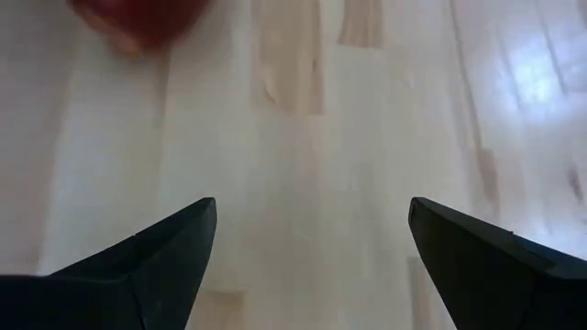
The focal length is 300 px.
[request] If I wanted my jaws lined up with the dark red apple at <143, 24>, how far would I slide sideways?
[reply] left by 9.3 cm
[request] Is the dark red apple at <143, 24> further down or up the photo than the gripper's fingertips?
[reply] up
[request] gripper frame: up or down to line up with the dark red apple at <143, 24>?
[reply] up
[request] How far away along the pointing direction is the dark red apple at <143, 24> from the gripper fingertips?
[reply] 8.4 cm
